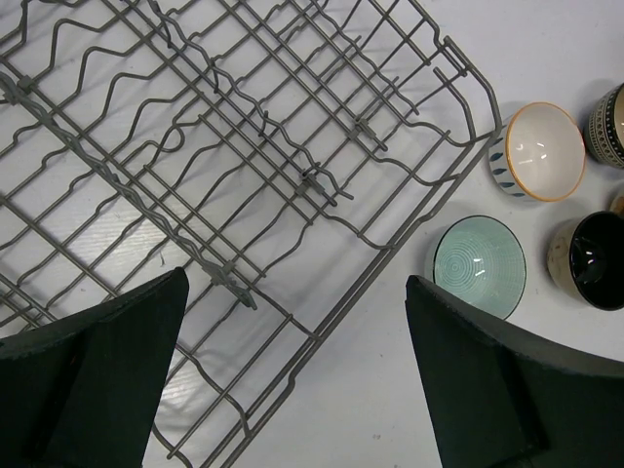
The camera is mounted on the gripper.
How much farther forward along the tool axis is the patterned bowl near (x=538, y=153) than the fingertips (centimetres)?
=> Still 30.0 centimetres.
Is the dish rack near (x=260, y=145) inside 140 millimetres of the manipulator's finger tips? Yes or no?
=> No
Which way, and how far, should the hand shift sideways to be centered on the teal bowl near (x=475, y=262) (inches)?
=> 7.3 inches right to line up with the teal bowl near (x=475, y=262).
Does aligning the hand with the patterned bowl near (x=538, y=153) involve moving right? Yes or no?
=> Yes
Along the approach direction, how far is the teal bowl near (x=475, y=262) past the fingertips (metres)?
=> Around 0.167 metres forward.
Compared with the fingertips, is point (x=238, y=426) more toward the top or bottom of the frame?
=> Point (x=238, y=426) is nearer the bottom of the frame than the fingertips.
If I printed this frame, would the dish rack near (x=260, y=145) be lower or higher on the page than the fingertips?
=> The dish rack near (x=260, y=145) is higher in the frame.
